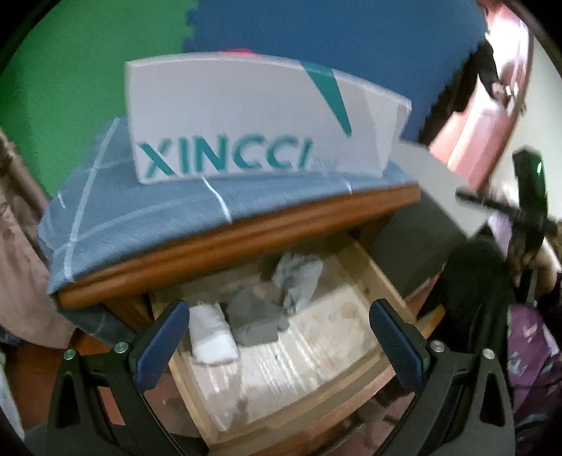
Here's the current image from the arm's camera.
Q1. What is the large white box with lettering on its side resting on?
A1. It is resting on a blue-grey cloth spread over the top of the wooden furniture.

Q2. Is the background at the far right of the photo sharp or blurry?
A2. Blurry

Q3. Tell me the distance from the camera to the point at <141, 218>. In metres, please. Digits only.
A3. 0.137

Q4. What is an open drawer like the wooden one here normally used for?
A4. It is normally used for storing things such as clothes.

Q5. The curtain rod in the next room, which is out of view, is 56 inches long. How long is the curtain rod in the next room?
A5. The curtain rod in the next room is 56 inches long.

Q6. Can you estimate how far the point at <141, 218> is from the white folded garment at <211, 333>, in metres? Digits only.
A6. 0.196

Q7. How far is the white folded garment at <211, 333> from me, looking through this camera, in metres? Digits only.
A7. 0.267

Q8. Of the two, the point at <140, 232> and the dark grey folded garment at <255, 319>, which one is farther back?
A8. dark grey folded garment at <255, 319>

